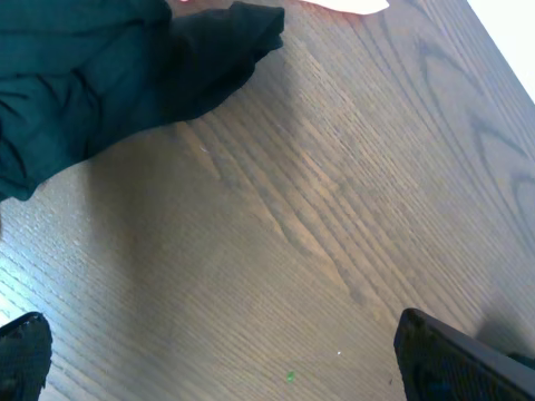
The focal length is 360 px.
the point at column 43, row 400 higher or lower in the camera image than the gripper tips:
Lower.
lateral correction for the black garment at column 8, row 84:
Left: 10 centimeters.
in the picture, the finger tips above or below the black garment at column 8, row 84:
Below.
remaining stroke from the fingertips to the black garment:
11 centimeters.
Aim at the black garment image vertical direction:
Up.
